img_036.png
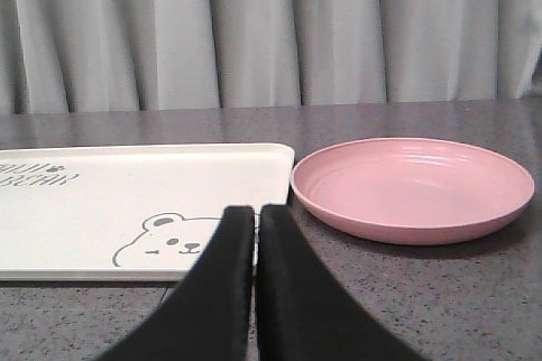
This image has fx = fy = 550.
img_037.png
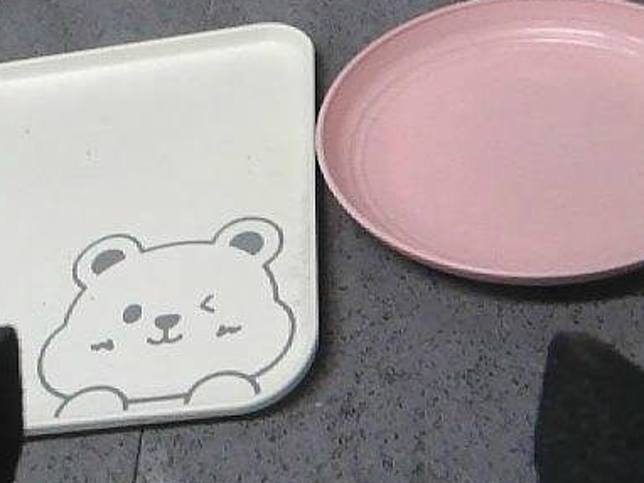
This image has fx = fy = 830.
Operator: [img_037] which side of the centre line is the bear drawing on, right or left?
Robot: left
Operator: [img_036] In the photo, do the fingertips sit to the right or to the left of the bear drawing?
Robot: right
